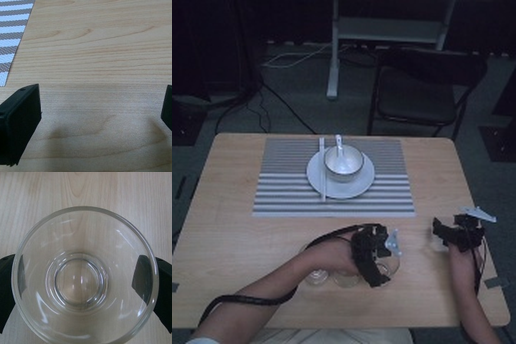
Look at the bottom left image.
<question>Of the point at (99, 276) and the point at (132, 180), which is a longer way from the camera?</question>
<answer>The point at (132, 180).</answer>
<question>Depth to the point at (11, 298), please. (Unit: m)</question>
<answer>Around 0.082 m.</answer>
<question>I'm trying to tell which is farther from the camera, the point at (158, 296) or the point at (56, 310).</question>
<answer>The point at (56, 310).</answer>
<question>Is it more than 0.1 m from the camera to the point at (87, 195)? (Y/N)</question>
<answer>Y.</answer>
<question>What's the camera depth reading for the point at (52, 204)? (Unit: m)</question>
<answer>Around 0.180 m.</answer>
